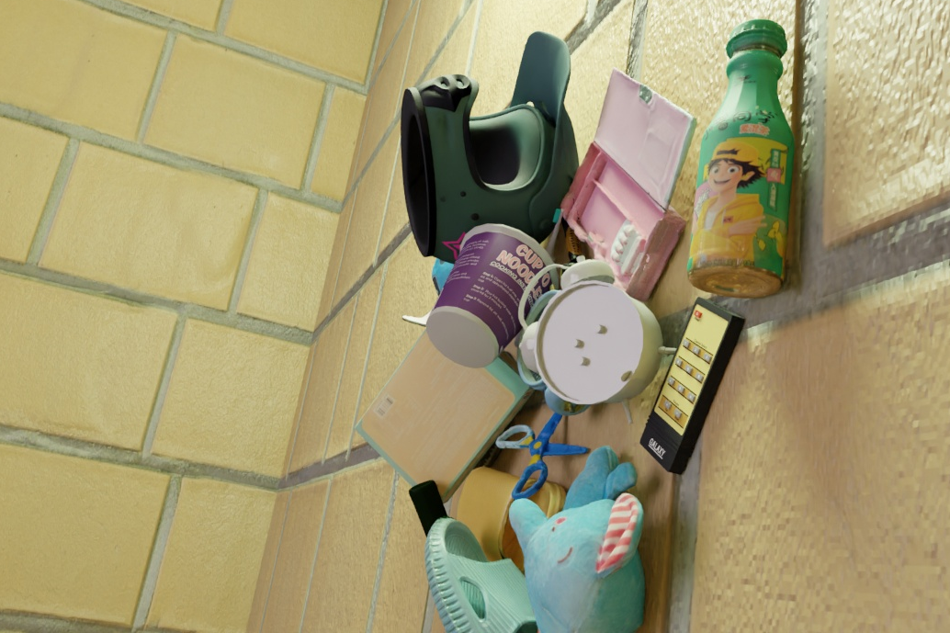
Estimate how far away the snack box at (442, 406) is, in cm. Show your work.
Opposite edges: (503, 358), (409, 485)
Physical size ~ 18.6 cm
Size in pixels = sqrt((503 - 409)**2 + (485 - 358)**2) = 158 px
Focal length ~ 840 px
Depth = focal length * physical size / size in pixels = 840 * 18.6 / 158 = 98.9 cm
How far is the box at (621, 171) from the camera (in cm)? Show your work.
Opposite edges: (686, 110), (619, 286)
Physical size ~ 18.7 cm
Size in pixels = sqrt((686 - 619)**2 + (286 - 110)**2) = 188 px
Depth = focal length * physical size / size in pixels = 840 * 18.7 / 188 = 83.6 cm
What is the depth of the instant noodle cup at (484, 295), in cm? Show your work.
Opposite edges: (531, 236), (437, 350)
Physical size ~ 16.0 cm
Size in pixels = sqrt((531 - 437)**2 + (350 - 236)**2) = 148 px
Depth = focal length * physical size / size in pixels = 840 * 16.0 / 148 = 90.8 cm
